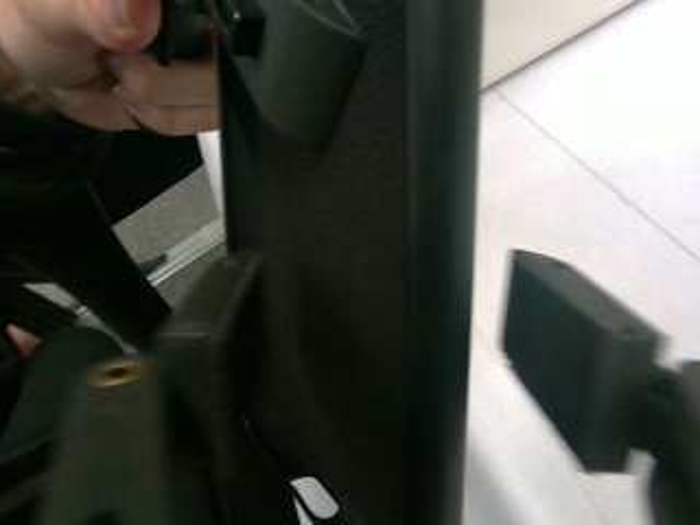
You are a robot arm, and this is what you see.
pixel (117, 397) or pixel (108, 311) farther away = pixel (108, 311)
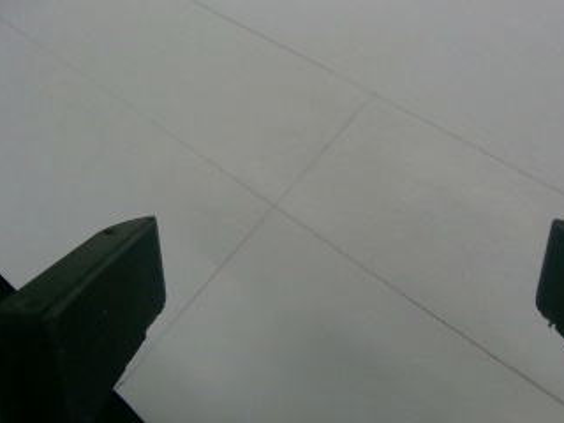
pixel (399, 385) or pixel (200, 53) farther away = pixel (200, 53)
